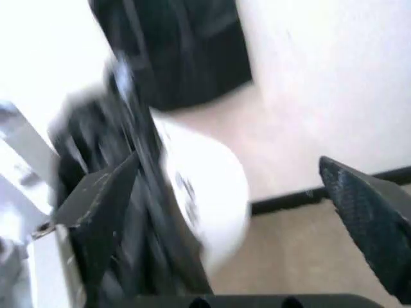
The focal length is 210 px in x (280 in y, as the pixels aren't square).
Say the depth of the spot at 227,25. A rough figure will do. Spell it out.
forty-two centimetres
